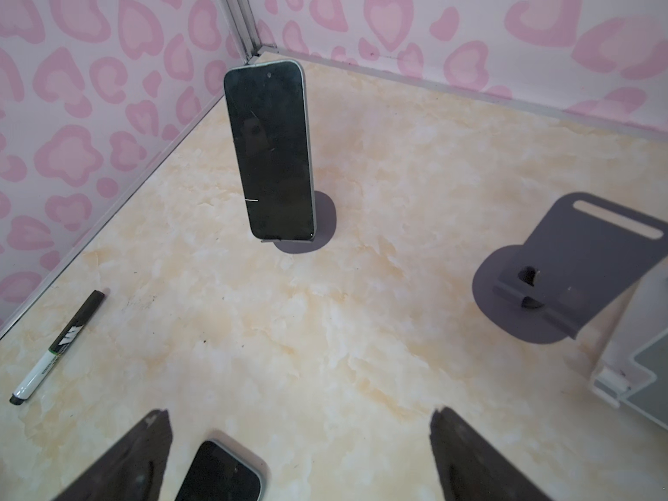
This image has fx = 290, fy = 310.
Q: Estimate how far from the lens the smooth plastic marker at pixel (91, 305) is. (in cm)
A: 37.2
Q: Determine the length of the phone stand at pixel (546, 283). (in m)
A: 0.123
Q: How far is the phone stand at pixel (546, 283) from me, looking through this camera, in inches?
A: 8.2
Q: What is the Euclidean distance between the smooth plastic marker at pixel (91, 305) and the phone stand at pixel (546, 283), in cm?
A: 47.4
